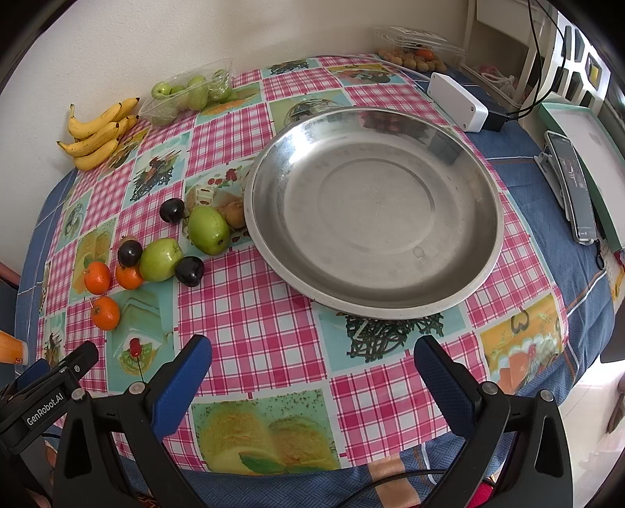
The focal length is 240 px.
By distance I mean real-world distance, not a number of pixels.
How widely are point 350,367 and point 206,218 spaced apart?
0.557 ft

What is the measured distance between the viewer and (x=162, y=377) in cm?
6.9

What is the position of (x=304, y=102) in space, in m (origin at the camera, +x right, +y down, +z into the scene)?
(-0.011, -0.244, 0.292)

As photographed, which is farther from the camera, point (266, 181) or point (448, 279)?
point (266, 181)

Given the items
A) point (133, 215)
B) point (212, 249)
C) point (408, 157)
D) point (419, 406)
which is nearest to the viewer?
point (419, 406)

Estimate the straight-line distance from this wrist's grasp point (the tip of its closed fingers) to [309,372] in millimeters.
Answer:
55

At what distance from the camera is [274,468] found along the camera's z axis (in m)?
0.136

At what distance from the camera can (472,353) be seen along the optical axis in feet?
0.499

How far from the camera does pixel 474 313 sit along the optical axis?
0.540 ft

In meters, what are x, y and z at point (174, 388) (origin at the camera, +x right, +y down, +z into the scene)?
(-0.049, 0.043, 0.069)

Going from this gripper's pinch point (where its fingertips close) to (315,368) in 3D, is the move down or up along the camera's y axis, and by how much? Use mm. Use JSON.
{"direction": "down", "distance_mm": 38}

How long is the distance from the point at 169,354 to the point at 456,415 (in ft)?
0.715

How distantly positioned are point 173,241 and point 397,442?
0.830 feet

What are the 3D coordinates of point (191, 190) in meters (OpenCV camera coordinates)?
(-0.143, -0.093, 0.251)

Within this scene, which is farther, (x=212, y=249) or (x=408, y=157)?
(x=408, y=157)

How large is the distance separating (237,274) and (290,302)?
0.180ft

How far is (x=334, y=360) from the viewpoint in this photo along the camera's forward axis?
16.8cm

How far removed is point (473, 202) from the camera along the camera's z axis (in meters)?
0.192

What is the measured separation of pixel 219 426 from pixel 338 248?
0.594 feet

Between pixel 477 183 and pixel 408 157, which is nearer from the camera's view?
pixel 477 183

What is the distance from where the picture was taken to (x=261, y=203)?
0.201m

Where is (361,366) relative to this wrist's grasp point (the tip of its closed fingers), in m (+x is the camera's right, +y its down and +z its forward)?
(0.036, 0.035, 0.034)

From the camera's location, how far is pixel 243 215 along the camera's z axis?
0.673 ft

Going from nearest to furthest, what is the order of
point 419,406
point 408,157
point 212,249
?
point 419,406 < point 212,249 < point 408,157

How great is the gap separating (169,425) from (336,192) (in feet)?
0.731

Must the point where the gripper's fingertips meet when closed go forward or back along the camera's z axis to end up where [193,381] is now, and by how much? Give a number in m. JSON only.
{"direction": "back", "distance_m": 0.046}

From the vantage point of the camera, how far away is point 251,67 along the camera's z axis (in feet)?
1.216
